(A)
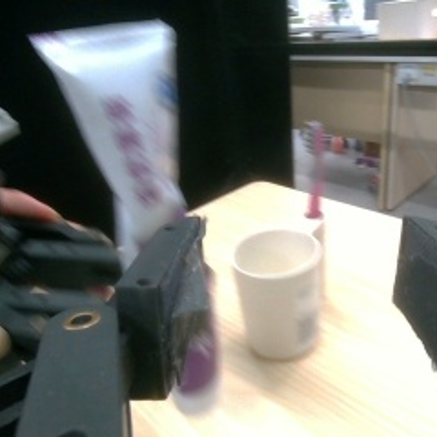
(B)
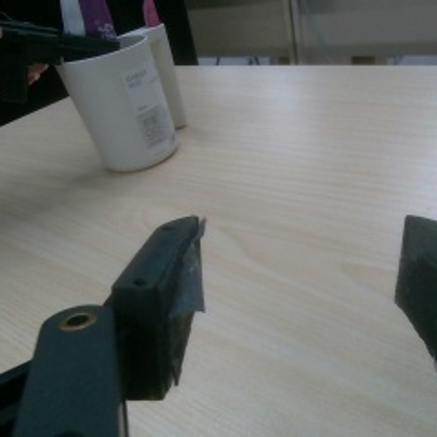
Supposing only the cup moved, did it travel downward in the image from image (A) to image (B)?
no
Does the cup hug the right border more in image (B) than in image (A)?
no
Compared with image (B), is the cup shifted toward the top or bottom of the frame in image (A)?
bottom
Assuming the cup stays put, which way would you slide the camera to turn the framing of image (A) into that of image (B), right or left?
right
